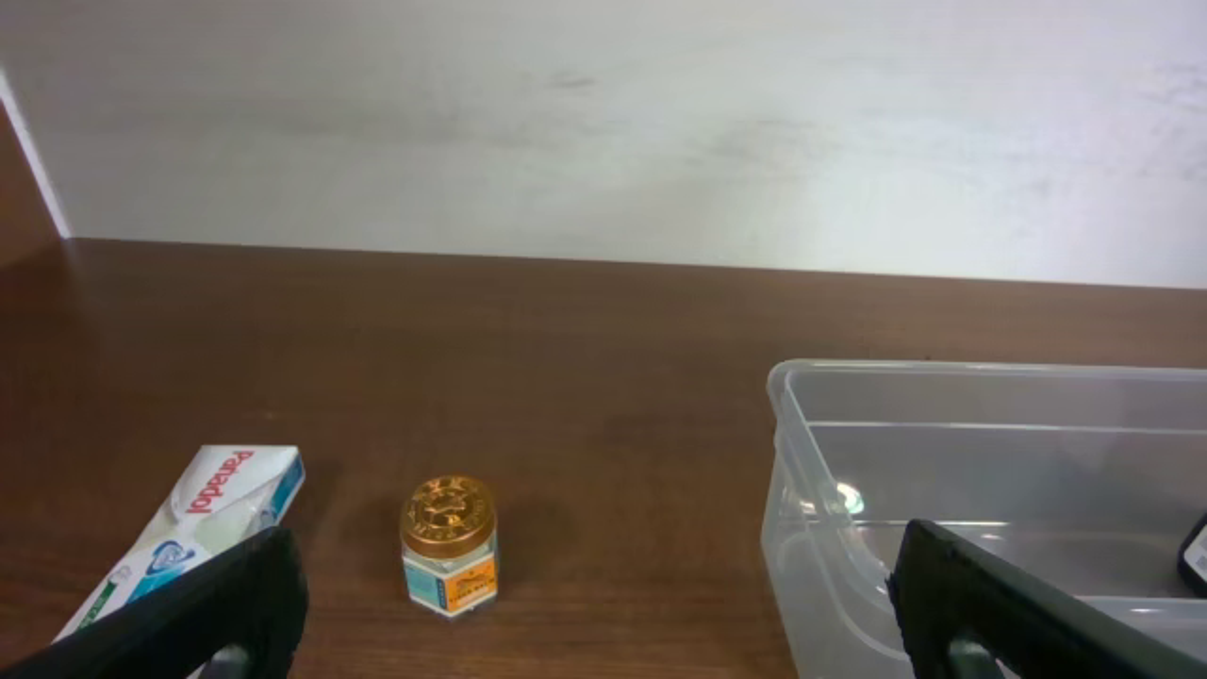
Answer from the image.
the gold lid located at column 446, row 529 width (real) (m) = 0.039
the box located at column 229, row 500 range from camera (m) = 0.282
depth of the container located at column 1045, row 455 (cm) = 30.7
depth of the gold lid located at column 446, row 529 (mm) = 254
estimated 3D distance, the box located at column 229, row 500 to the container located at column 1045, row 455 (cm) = 39.9
